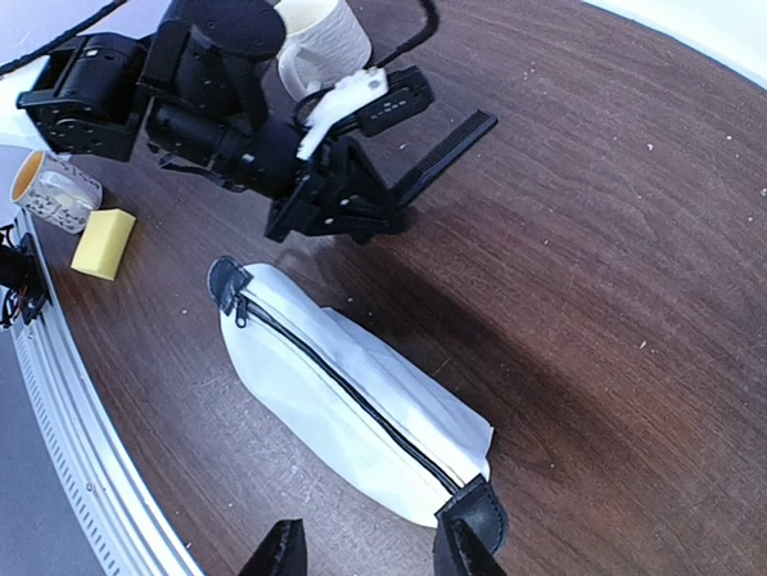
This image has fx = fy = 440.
**Which direction, right or left, would a camera pan that heads away from the black strip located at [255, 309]?**
right

**A box must be placed so both the black strip and the white zip pouch are to its right in the image. Which one should it sit just beside, the black strip or the white zip pouch?**
the black strip

